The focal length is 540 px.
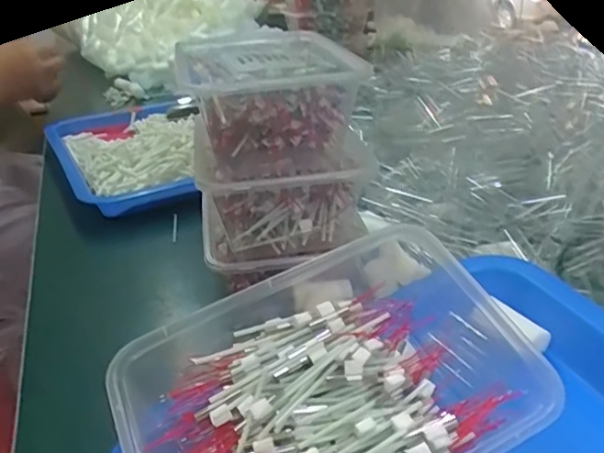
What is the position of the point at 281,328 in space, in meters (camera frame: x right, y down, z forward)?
(-0.010, 0.050, 0.267)

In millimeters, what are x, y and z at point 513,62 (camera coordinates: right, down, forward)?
(287, -222, 733)

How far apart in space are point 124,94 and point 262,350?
903 millimetres

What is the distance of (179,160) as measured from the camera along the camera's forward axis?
2.084ft

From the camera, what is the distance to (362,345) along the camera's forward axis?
0.860 feet

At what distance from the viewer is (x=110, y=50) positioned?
1264 mm

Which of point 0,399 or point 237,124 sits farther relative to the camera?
point 0,399

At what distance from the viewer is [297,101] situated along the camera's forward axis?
1.208 feet

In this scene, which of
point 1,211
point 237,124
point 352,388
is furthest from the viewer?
point 1,211

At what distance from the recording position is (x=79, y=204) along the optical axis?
20.91 inches

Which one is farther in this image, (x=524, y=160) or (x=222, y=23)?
(x=222, y=23)

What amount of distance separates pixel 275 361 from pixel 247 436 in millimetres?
37

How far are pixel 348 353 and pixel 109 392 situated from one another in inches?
4.26

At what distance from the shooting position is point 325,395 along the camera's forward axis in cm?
24.6

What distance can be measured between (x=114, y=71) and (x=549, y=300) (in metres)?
1.075

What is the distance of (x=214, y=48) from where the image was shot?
17.71 inches

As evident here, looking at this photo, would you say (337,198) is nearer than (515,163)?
Yes

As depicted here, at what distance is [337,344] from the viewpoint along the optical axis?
0.843 ft

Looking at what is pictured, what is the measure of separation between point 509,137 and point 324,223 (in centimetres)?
25.6

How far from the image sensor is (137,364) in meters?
0.248

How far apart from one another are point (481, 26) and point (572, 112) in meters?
0.797

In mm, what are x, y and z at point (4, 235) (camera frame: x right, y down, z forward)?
(-475, 14, 864)

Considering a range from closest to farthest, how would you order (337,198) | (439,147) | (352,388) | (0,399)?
(352,388), (337,198), (439,147), (0,399)
